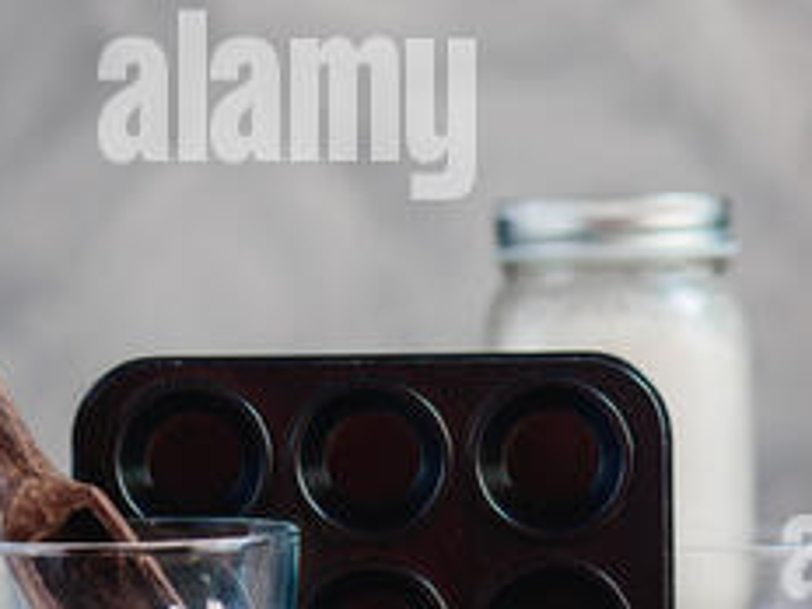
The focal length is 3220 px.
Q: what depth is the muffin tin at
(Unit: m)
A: The depth is 1.37 m.
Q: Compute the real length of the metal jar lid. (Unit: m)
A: It's 0.11 m long.
